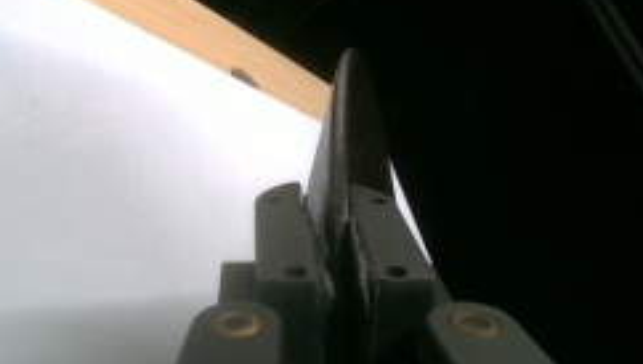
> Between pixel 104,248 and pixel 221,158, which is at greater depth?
pixel 221,158
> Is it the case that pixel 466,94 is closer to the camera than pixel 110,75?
nope
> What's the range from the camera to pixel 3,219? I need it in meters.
0.218
